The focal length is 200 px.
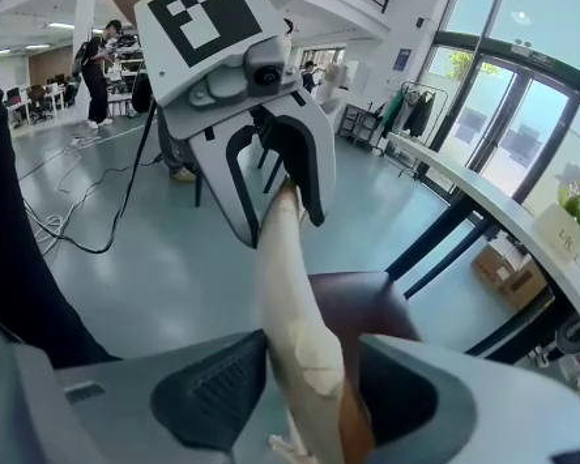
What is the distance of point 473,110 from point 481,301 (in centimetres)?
291.1

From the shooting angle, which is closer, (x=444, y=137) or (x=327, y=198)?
(x=327, y=198)

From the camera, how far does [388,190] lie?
7.591 feet

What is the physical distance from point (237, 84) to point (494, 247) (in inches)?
91.02

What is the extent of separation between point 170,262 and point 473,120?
400.1 centimetres

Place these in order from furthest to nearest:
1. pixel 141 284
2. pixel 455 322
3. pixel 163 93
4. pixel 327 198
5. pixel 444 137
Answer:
1. pixel 444 137
2. pixel 455 322
3. pixel 141 284
4. pixel 327 198
5. pixel 163 93

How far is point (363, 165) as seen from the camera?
283.3cm

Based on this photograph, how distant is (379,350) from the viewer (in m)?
0.066

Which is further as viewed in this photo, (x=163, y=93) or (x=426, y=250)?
(x=426, y=250)

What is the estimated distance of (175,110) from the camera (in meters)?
0.119

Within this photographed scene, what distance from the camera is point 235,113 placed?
0.127 m

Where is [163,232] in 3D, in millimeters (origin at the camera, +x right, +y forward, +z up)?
(-707, 1027, 4)

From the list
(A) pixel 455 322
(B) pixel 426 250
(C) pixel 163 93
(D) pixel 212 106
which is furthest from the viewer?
(A) pixel 455 322

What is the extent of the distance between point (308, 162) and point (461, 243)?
2.619 ft

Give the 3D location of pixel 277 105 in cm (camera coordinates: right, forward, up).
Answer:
(-1.1, 13.6, 9.6)

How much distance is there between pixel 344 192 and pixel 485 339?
1.652 meters

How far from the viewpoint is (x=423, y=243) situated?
467 mm

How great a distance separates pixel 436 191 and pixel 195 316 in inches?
149.82

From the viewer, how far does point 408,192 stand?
245.3 centimetres

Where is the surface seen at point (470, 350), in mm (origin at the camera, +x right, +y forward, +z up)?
(746, 536, -505)

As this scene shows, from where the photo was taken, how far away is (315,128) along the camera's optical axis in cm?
14.5

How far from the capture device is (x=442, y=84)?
7.500 ft

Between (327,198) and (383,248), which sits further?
(383,248)
